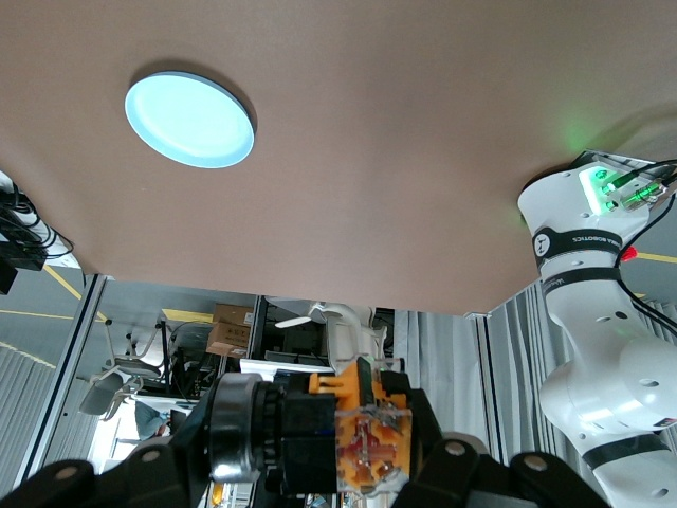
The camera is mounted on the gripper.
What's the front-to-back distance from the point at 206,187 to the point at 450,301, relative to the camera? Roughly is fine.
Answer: about 446 mm
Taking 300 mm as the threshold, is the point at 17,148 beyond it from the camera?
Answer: yes
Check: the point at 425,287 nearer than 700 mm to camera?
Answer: no
